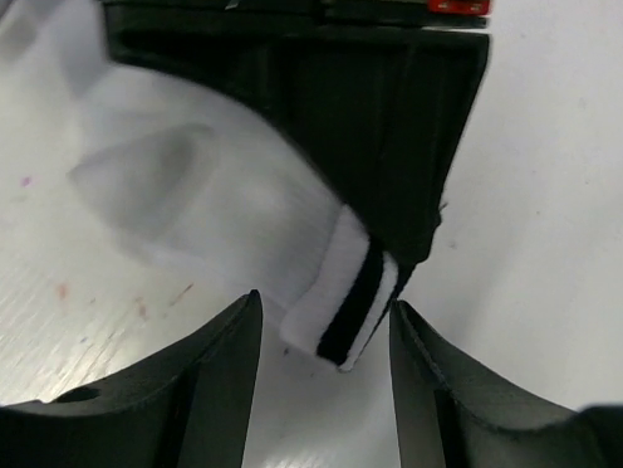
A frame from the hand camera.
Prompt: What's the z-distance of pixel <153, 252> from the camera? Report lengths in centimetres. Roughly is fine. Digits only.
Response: 19

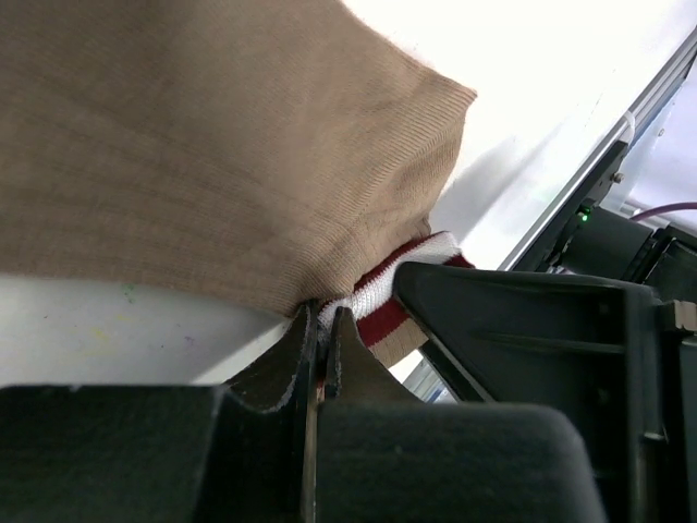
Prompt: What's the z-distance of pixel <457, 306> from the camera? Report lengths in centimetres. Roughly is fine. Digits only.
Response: 15

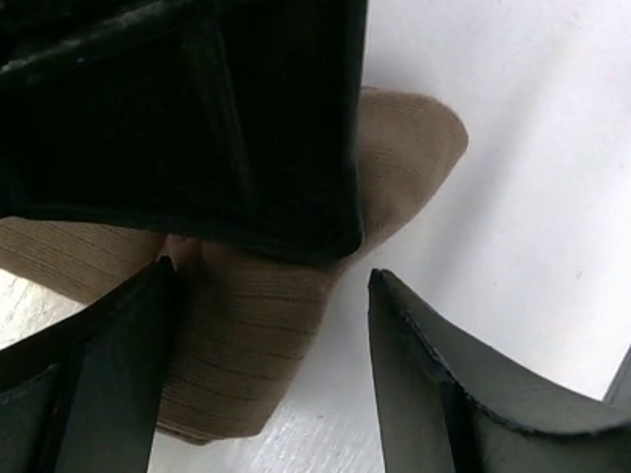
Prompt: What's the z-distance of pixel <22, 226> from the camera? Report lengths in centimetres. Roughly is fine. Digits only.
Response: 16

